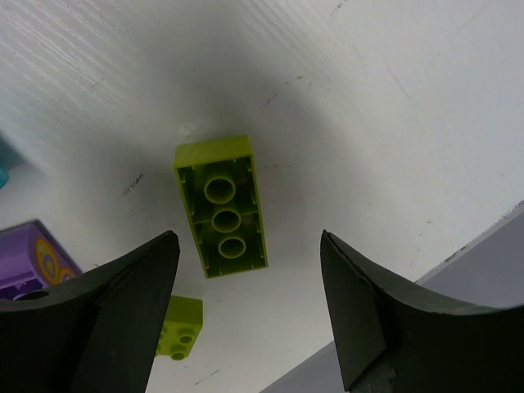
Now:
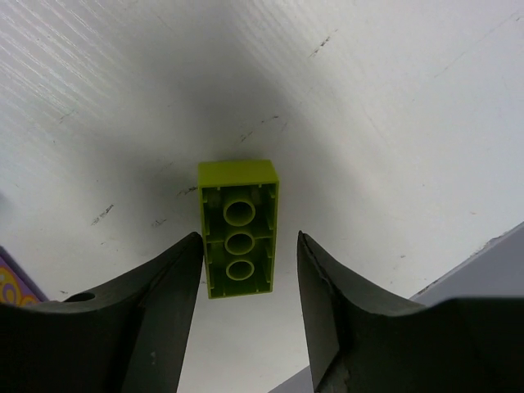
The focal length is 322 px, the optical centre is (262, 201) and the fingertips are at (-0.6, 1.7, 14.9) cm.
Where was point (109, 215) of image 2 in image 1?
[138, 185]
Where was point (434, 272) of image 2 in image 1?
[461, 238]
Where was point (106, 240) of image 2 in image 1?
[136, 211]
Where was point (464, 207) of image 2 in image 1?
[492, 168]
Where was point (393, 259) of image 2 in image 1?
[419, 225]
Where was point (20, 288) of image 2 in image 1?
[57, 260]
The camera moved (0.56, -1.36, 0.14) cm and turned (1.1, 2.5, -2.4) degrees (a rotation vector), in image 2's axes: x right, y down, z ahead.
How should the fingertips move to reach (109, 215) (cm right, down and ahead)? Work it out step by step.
Match in image 1: (138, 185)
Lens distortion: small
Corrected for the turn = (138, 185) rotated by (-1.1, -2.5, 2.4) degrees = (122, 185)
Parallax in y = 185 − 215 = -30 px
Pixels from centre = 185 − 201 = -16 px
Depth = (focal length × move down − pixels from centre × move ahead) / parallax = (322 × (-1.36) − (-16) × 0.14) / (-30) = (-437.92 − (-2.24)) / (-30) = -435.68 / (-30) = 14.5 cm
Right of the camera = (x − centre x) × depth / focal length = (109 − 262) × 14.5 / 322 = -6.9 cm
Down from the camera = (y − centre y) × depth / focal length = (215 − 201) × 14.5 / 322 = 0.6 cm
Offset = (right, down, depth) − fingertips = (-6.9, 0.6, 14.5) − (-0.6, 1.7, 14.9) = (-6.3, -1.1, -0.4) cm
Between the fingers? no
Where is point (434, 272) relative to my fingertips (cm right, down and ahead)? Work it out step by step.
Match in image 1: (461, 238)
Lens distortion: small
Corrected for the turn = (461, 238) rotated by (-1.1, -2.5, 2.4) degrees = (441, 251)
Parallax in y = 251 − 272 = -21 px
Pixels from centre = 251 − 201 = 50 px
Depth = (focal length × move down − pixels from centre × move ahead) / parallax = (322 × (-1.36) − 50 × 0.14) / (-21) = (-437.92 − 7) / (-21) = -444.92 / (-21) = 21.2 cm
Right of the camera ≈ 11.5 cm
Down from the camera ≈ 4.7 cm
Offset = (right, down, depth) − fingertips = (11.5, 4.7, 21.2) − (-0.6, 1.7, 14.9) = (12.1, 3.0, 6.3) cm
Between the fingers? no
